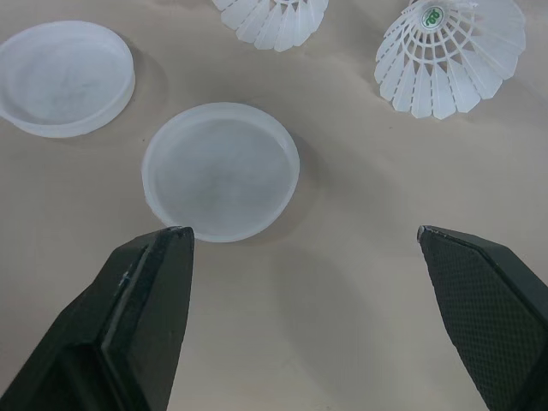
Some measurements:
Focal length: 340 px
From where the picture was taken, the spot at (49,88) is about 16.1 centimeters away.
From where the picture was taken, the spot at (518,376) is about 5.9 centimeters away.
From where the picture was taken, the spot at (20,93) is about 15.8 centimeters away.
